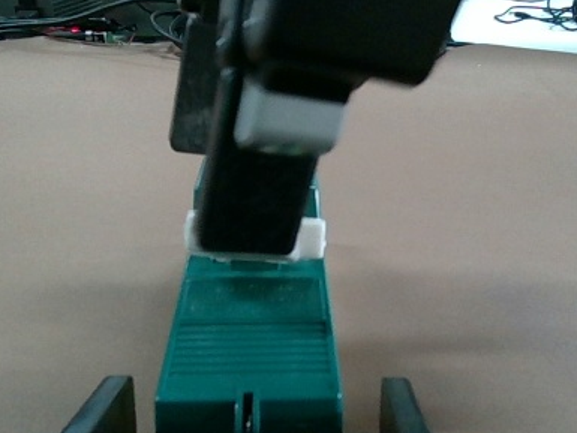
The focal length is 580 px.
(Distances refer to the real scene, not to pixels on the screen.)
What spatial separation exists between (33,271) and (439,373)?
158 millimetres

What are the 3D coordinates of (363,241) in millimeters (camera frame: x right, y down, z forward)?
(33, 11, 252)

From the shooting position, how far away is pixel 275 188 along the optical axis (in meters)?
0.139

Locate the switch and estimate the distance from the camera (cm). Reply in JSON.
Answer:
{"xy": [248, 348], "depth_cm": 14.6}

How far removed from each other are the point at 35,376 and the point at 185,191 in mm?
137

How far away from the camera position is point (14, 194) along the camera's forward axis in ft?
0.965

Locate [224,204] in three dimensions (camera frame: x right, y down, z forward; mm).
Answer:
(-15, -3, 139)

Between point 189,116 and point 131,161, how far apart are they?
0.499 feet

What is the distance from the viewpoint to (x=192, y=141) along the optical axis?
19.7cm

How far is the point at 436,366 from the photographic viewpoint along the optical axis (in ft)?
0.600

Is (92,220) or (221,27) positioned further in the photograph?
(92,220)

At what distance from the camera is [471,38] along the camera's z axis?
0.689m

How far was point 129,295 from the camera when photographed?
217 mm

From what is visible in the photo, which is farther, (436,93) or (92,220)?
(436,93)

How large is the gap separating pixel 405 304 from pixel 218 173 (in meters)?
0.105

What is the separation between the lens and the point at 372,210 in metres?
0.279

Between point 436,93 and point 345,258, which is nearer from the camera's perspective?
point 345,258

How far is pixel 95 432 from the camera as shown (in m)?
0.129
